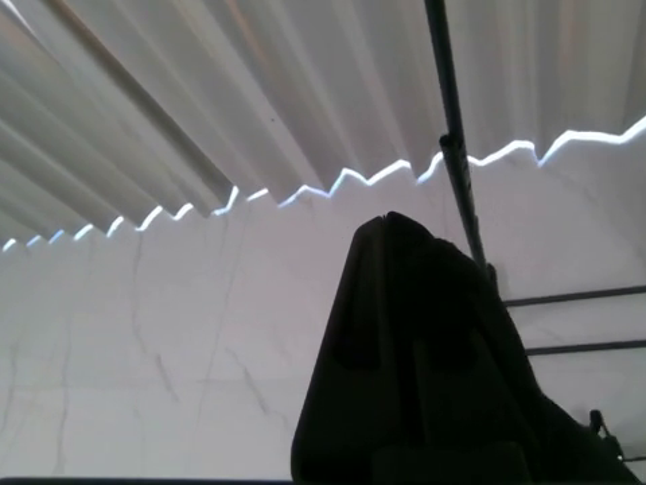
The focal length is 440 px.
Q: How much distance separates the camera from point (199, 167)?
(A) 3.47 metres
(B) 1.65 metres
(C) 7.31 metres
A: (B) 1.65 metres
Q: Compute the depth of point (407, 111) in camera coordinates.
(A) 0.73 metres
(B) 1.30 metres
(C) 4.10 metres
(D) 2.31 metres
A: (B) 1.30 metres
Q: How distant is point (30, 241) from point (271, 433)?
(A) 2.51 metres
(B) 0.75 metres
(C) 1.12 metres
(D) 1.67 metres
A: (D) 1.67 metres
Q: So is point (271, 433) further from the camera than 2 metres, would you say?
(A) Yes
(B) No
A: (B) No
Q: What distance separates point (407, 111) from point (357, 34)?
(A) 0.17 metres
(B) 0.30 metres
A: (B) 0.30 metres
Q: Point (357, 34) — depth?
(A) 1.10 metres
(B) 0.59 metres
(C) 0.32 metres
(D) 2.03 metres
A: (A) 1.10 metres
